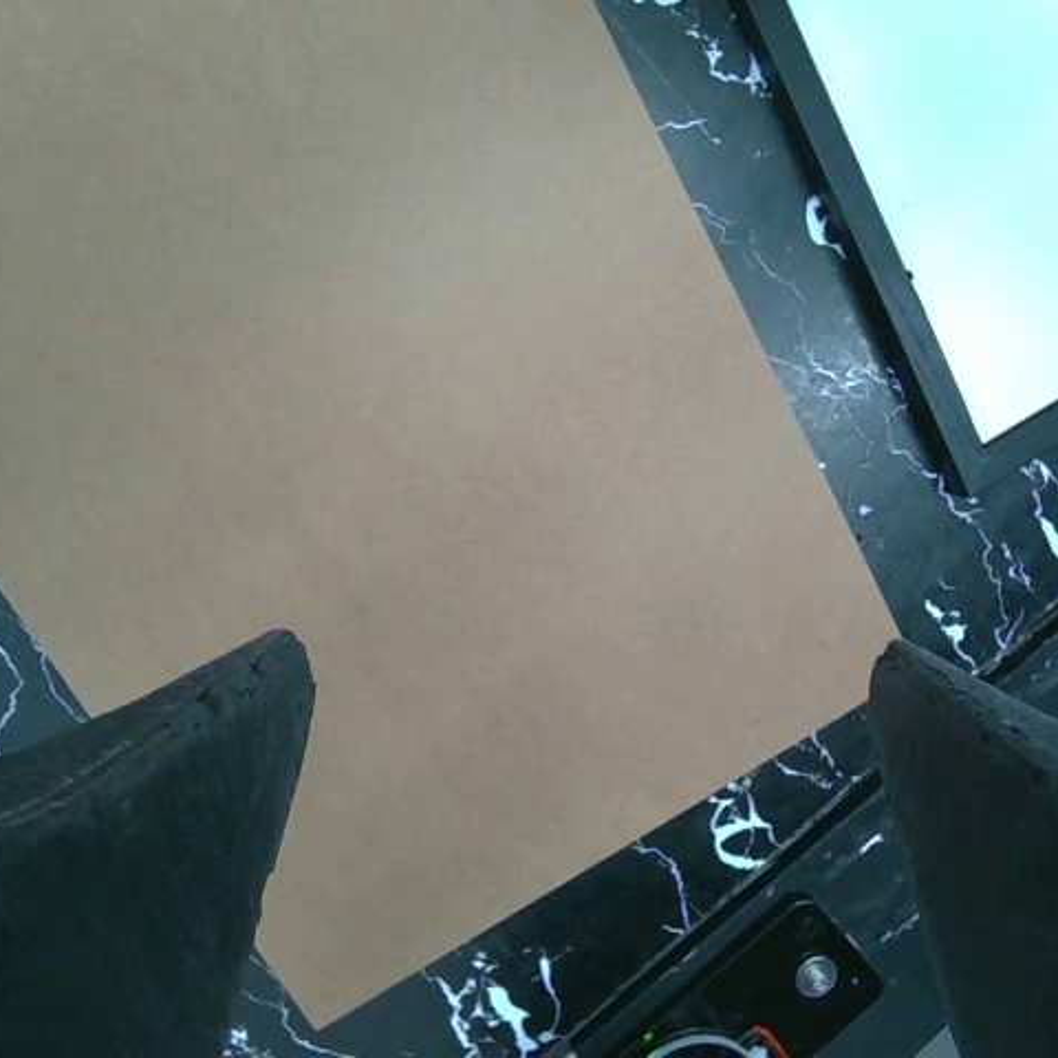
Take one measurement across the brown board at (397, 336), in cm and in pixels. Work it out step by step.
Real size ≈ 30.1 cm
Edges: (1, 581), (671, 169)
Size in the image = √((671 - 1)² + (581 - 169)²) = 787 px
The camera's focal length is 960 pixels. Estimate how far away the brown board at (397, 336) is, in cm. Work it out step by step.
Depth = focal length · real size / size in the image = 960 · 30.1 / 787 = 36.7 cm
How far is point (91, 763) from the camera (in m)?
0.090
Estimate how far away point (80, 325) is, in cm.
34.5
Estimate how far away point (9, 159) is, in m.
0.333
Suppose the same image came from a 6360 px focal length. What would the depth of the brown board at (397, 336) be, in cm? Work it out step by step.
Depth = focal length · real size / size in the image = 6360 · 30.1 / 787 = 243.2 cm
